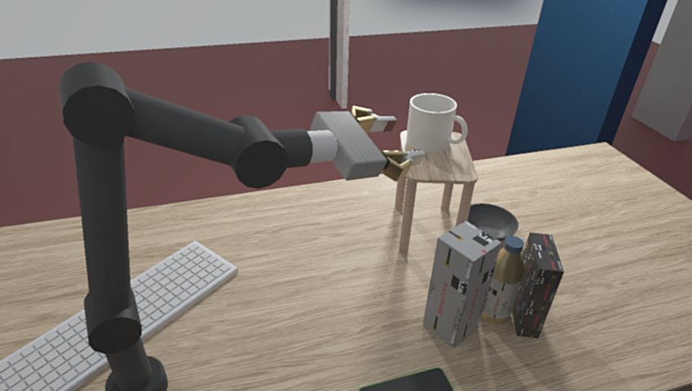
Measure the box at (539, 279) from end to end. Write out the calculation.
Physical size ≈ 18.2 cm
Edge pixels: (529, 337), (548, 234)
Size in the image = √((548 - 529)² + (337 - 234)²) = 105 px
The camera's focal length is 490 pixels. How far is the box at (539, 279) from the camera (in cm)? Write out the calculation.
Distance from the camera = focal length · physical size / size in the image = 490 · 18.2 / 105 = 84.9 cm
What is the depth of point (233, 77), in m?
4.23
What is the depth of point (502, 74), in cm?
445.5
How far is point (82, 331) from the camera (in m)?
0.81
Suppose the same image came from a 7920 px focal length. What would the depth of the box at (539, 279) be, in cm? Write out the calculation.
Distance from the camera = focal length · physical size / size in the image = 7920 · 18.2 / 105 = 1372.8 cm
